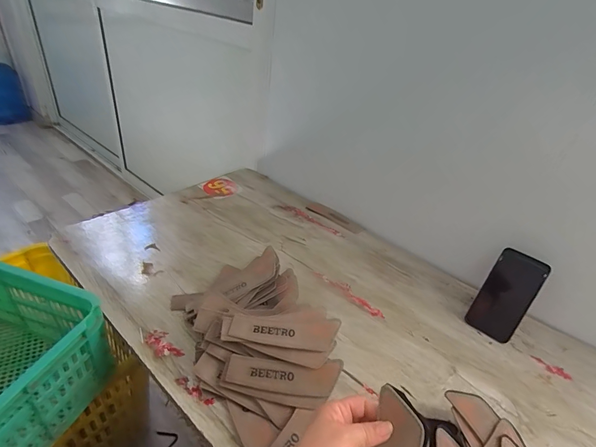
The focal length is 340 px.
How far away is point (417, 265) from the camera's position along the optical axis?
82.7 cm

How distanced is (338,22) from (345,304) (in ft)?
2.953

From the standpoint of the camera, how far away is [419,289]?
75.8cm

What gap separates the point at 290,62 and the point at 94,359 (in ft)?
3.745

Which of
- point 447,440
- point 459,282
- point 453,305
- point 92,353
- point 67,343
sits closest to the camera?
point 447,440

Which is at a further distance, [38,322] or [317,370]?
[38,322]

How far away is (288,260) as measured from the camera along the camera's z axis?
31.11 inches

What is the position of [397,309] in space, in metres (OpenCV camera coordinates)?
(0.203, 0.176, 0.700)

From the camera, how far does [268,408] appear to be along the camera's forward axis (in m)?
0.487

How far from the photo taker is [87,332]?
1.795 ft

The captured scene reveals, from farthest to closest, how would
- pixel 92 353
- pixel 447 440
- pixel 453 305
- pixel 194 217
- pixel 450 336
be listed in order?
pixel 194 217 > pixel 453 305 > pixel 450 336 > pixel 92 353 > pixel 447 440

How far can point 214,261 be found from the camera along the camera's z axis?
754 millimetres

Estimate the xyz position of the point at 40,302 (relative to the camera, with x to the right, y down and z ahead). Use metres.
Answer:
(-0.485, 0.148, 0.646)

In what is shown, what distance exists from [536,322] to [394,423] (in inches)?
21.33

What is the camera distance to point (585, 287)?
0.640m

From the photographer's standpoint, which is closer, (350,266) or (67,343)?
(67,343)

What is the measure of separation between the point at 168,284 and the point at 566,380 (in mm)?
753

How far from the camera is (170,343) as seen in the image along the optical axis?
57.3cm

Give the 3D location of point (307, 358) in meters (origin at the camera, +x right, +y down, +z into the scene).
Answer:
(0.014, 0.198, 0.502)

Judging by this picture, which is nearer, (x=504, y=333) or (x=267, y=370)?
(x=267, y=370)

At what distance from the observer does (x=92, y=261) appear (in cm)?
70.1

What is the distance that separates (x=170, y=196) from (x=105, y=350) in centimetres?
45.7
